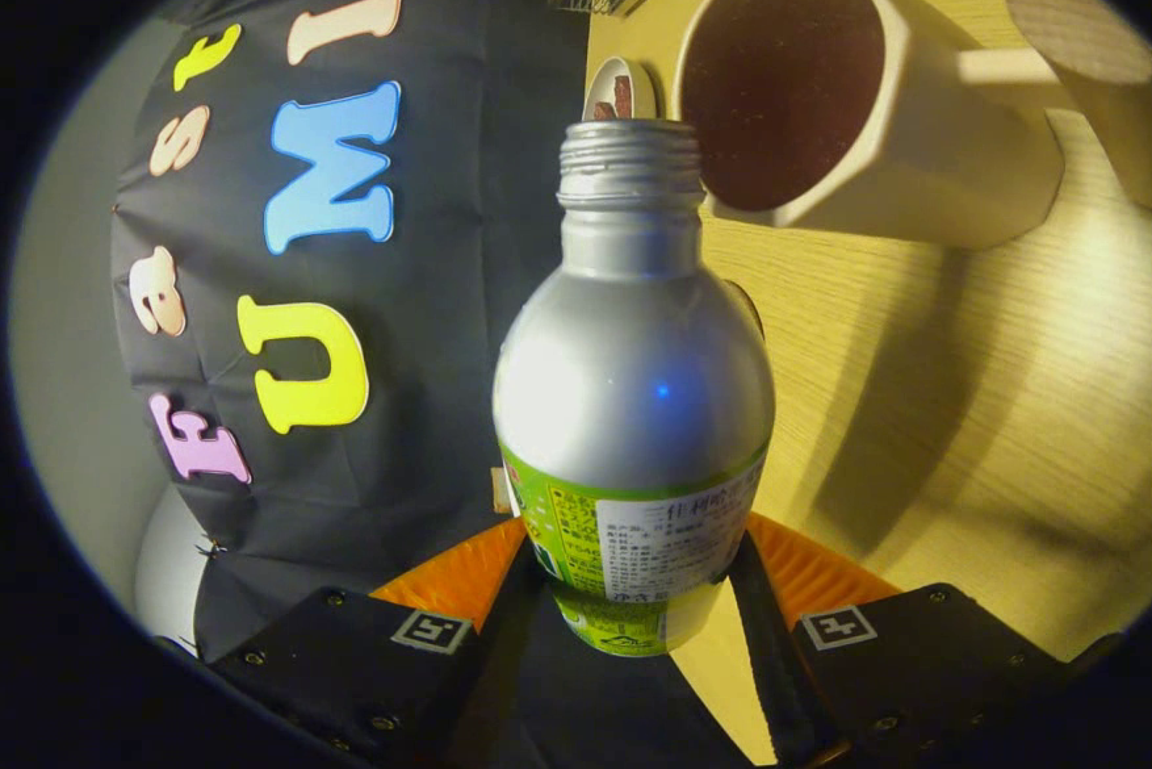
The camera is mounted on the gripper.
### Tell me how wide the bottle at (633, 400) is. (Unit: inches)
2.2 inches

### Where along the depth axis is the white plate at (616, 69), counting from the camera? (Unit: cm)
39.5 centimetres

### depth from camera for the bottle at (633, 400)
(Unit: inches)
2.9 inches

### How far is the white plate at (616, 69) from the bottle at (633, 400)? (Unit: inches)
19.5 inches

